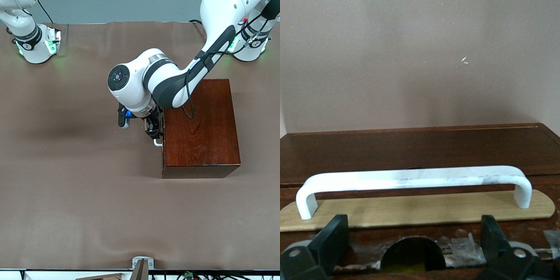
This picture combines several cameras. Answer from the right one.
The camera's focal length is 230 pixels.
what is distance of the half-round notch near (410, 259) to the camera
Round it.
about 14 cm

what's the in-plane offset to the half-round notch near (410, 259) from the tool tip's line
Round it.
left: 0 cm; down: 1 cm

